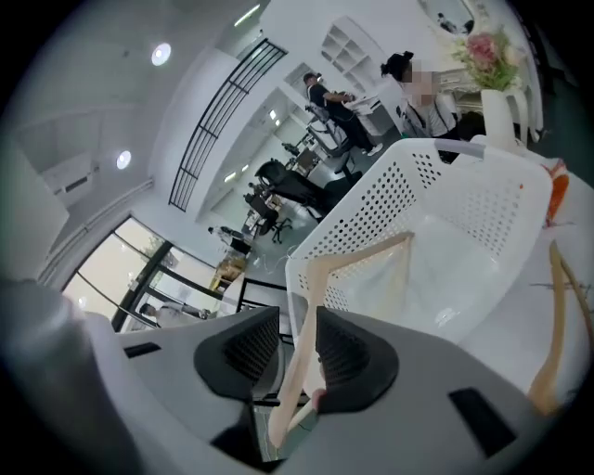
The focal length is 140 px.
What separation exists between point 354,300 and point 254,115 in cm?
450.4

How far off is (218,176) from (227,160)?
606 millimetres

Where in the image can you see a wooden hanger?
[316,280]

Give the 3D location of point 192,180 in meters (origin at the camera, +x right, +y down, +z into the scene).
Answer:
(-3.372, -1.896, 3.690)

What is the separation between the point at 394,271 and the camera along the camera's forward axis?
11.85 inches

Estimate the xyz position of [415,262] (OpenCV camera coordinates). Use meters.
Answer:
(0.274, 0.053, 0.271)

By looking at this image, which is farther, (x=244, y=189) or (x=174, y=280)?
(x=244, y=189)

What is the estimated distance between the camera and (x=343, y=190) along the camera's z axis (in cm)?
118.8

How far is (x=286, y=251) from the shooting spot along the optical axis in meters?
2.621

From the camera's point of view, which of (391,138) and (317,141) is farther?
(317,141)

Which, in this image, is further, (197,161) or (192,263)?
(192,263)

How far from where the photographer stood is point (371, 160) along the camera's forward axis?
6.261ft

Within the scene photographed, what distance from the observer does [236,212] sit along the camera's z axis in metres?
4.904

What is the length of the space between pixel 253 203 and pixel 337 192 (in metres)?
2.206

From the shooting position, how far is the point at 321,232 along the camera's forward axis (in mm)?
286

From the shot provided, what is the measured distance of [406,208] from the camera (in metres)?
0.277

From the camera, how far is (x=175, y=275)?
341.5 cm

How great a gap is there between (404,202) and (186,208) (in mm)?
5889

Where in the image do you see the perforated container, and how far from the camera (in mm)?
[422, 186], 232 mm
